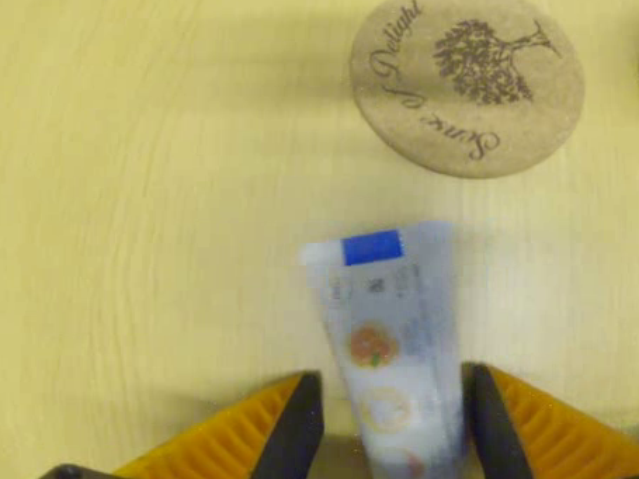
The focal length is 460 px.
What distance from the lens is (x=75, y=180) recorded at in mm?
166

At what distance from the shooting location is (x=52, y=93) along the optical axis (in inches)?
6.79

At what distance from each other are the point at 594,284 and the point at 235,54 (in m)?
0.166

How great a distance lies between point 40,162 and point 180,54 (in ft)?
0.272

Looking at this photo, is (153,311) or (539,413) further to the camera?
(153,311)

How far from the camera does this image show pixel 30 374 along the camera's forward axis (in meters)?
0.164

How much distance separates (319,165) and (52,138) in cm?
12.2

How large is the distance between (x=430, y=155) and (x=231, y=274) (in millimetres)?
82

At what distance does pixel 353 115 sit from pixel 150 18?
10.8 cm

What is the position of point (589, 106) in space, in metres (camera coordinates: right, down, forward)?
(0.100, -0.055, 0.139)

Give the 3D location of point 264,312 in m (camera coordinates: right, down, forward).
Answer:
(-0.019, 0.028, 0.150)

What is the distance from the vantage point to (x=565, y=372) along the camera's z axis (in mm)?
135

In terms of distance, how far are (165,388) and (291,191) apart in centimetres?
9.6

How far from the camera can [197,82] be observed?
0.525 feet

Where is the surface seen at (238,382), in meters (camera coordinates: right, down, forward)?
(-0.030, 0.057, 0.150)

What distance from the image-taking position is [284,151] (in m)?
0.153

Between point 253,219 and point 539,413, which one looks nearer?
point 539,413

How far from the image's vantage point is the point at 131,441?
0.509 feet

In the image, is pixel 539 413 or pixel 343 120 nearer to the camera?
pixel 539 413

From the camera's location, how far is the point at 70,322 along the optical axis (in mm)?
162

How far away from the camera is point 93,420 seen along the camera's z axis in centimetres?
15.8
